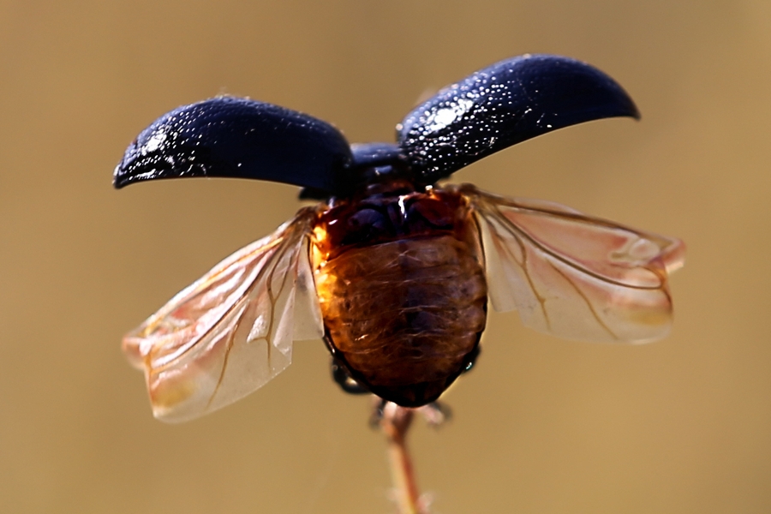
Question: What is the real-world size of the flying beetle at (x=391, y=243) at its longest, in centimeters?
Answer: ~1.2 cm.

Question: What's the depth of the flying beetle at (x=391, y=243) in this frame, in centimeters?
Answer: ~2.4 cm.

